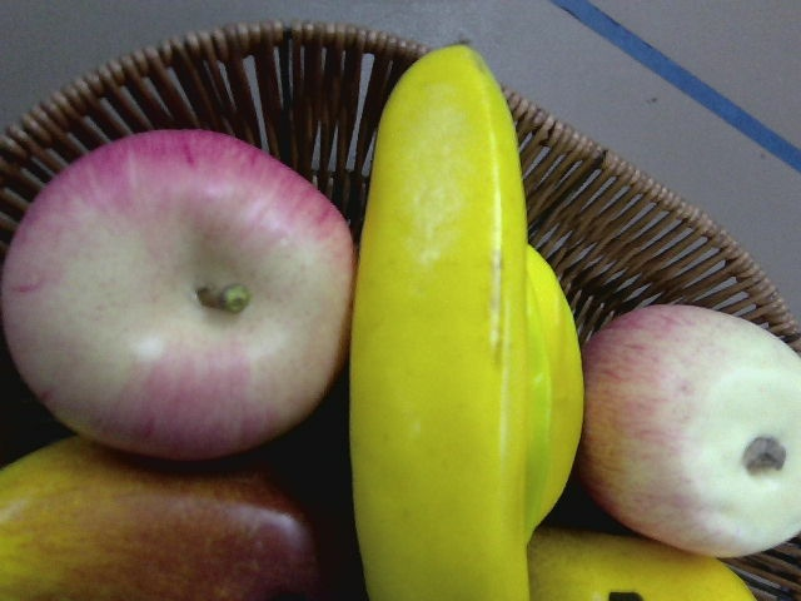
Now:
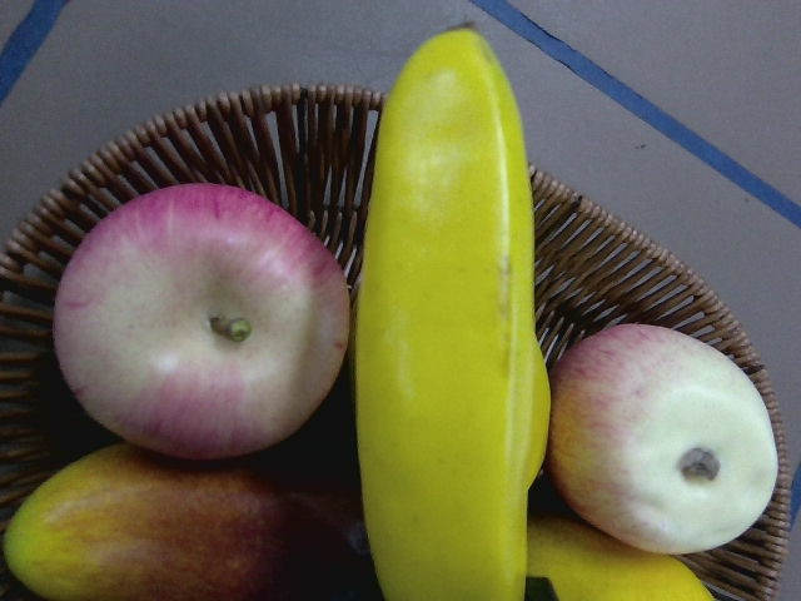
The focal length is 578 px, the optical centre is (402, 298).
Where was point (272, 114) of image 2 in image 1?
[250, 58]
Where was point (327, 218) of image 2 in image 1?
[317, 182]
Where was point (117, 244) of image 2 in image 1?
[69, 208]
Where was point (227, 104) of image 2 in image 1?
[196, 46]
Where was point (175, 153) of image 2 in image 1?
[135, 105]
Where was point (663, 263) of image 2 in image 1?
[695, 224]
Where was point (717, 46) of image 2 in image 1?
out of view
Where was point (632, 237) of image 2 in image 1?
[661, 195]
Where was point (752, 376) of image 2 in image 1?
[793, 344]
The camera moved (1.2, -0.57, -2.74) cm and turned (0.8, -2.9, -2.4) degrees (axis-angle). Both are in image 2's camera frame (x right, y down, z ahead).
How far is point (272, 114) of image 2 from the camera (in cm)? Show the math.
In image 1: (250, 58)
Lens distortion: small
Corrected for the turn = (250, 58) rotated by (-0.8, 2.9, 2.4) degrees = (291, 65)
Disparity in y = 65 - 114 = -49 px
Pixels from centre = 65 - 298 = -233 px
Depth = (focal length · move down - pixels from centre · move ahead) / disparity = (578 · (-0.57) - (-233) · (-2.74)) / (-49) = (-329.46 - 638.42) / (-49) = -967.88 / (-49) = 19.8 cm
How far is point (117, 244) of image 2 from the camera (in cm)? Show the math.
In image 1: (69, 208)
Lens distortion: small
Corrected for the turn = (69, 208) rotated by (-0.8, 2.9, 2.4) degrees = (111, 206)
Disparity in y = 206 - 244 = -38 px
Pixels from centre = 206 - 298 = -92 px
Depth = (focal length · move down - pixels from centre · move ahead) / disparity = (578 · (-0.57) - (-92) · (-2.74)) / (-38) = (-329.46 - 252.08) / (-38) = -581.54 / (-38) = 15.3 cm
